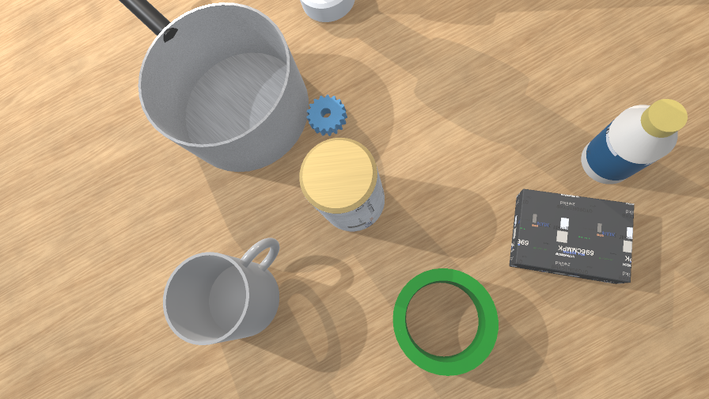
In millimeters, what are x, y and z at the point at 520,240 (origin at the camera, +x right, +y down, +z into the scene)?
(168, 41, 441)

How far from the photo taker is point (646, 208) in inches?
18.23

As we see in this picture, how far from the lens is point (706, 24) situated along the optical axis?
50.1 centimetres

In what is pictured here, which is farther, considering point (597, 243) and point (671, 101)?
point (597, 243)

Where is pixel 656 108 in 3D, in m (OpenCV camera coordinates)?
(0.255, -0.077, 0.367)

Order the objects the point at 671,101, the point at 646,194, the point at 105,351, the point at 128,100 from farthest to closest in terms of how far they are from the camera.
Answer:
1. the point at 128,100
2. the point at 105,351
3. the point at 646,194
4. the point at 671,101

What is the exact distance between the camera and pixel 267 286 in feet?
1.503

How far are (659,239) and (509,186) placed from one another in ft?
0.520

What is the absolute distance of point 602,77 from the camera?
1.649 feet

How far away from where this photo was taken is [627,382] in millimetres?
428

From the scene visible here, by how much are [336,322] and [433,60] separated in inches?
13.12

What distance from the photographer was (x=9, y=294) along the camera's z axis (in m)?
0.540

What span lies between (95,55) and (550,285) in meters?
0.657

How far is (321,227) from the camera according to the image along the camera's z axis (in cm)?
50.6

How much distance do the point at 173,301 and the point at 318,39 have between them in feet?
1.188

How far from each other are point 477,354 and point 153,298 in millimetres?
369

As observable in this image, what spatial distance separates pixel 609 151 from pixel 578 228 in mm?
80

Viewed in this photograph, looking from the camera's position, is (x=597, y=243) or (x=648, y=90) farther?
(x=648, y=90)

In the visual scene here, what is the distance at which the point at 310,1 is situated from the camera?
21.22 inches

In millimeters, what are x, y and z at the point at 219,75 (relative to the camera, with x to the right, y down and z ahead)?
(-176, -162, 568)

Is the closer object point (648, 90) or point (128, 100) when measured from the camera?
point (648, 90)

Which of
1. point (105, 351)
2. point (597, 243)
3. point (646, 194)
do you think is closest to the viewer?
point (597, 243)

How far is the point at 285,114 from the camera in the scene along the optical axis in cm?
47.2
